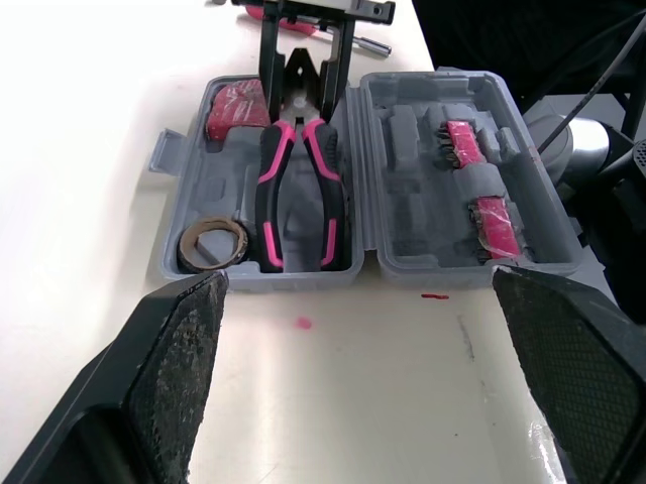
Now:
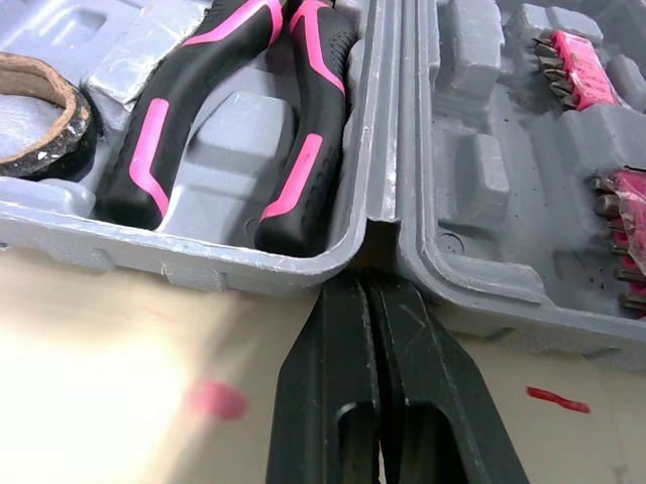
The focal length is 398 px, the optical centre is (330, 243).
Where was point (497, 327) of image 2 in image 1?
[423, 280]
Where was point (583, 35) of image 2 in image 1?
[463, 120]
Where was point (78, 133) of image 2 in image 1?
[246, 242]
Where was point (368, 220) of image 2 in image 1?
[365, 251]
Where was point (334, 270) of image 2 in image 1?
[355, 272]
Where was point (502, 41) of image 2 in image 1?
[417, 139]
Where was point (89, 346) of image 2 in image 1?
[267, 322]
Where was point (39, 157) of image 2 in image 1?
[239, 256]
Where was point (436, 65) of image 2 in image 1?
[383, 168]
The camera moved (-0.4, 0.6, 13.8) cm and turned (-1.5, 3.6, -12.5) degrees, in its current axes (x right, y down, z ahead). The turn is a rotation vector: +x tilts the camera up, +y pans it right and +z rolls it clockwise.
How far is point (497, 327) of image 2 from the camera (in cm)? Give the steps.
Match in image 1: (423, 280)
Lens distortion: small
With the camera's turn undone = (423, 280) rotated by (1.5, -3.6, 12.5) degrees = (388, 285)
Parallax in x = 388 − 497 = -109 px
Pixels from centre = 388 − 330 = 58 px
Depth = (focal length × move right − pixels from centre × move ahead) / parallax = (398 × (-0.4) − 58 × 13.8) / (-109) = (-159.2 − 800.4) / (-109) = -959.6 / (-109) = 8.8 cm
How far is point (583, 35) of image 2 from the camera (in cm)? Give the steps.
Match in image 1: (463, 120)
Lens distortion: small
With the camera's turn undone = (463, 120) rotated by (1.5, -3.6, 12.5) degrees = (461, 140)
Parallax in x = 461 − 583 = -122 px
Pixels from centre = 461 − 330 = 131 px
Depth = (focal length × move right − pixels from centre × move ahead) / parallax = (398 × (-0.4) − 131 × 13.8) / (-122) = (-159.2 − 1807.8) / (-122) = -1967 / (-122) = 16.1 cm
